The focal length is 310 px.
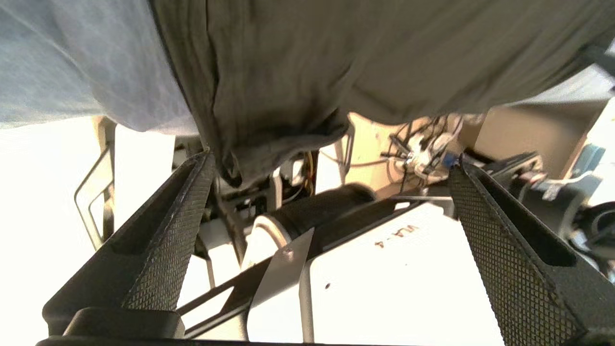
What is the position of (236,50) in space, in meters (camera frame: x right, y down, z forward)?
(-0.035, -0.064, 0.155)

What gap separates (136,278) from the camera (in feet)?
0.225

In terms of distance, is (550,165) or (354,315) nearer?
(354,315)

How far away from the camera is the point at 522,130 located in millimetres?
1089

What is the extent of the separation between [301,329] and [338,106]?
0.203 m

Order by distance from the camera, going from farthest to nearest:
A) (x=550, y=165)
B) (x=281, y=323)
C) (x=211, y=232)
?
(x=550, y=165), (x=211, y=232), (x=281, y=323)

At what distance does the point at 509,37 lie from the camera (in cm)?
29.6

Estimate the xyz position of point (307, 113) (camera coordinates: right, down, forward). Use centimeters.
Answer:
(0.1, -3.9, 19.0)

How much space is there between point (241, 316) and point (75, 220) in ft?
1.034

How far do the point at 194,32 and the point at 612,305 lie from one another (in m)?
0.161

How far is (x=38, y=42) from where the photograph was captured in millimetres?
109

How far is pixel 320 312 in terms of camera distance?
0.271m

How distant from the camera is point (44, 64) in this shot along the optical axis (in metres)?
0.115

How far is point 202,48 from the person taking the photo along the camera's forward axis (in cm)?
14.4

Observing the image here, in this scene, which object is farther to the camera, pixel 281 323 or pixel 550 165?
pixel 550 165

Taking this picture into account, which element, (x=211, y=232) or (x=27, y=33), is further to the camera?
(x=211, y=232)

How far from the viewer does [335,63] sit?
0.179 metres

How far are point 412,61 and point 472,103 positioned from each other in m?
0.130

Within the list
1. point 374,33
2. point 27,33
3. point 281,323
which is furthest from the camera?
point 281,323

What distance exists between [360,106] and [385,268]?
0.504ft

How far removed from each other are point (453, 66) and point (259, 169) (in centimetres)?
20.9

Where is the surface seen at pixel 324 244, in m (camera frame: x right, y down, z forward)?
(0.018, 0.065, 0.309)

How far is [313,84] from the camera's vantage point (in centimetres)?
18.1
